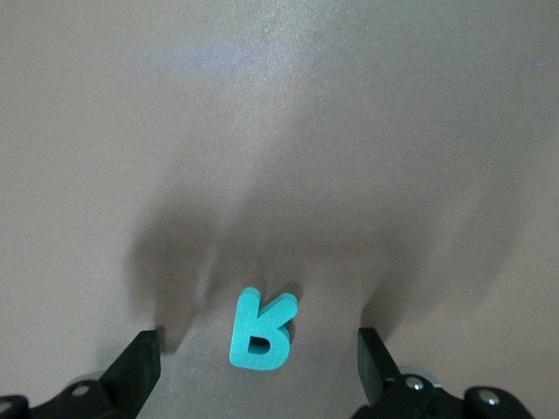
Query: How would the gripper need to translate, in its own coordinates, for its tips to touch the teal letter seen at 265,325? Answer in a sentence.
Result: My fingers reach the teal letter seen at 265,325 once I move 0.4 centimeters to the right, 1.3 centimeters up and 1.8 centimeters back.
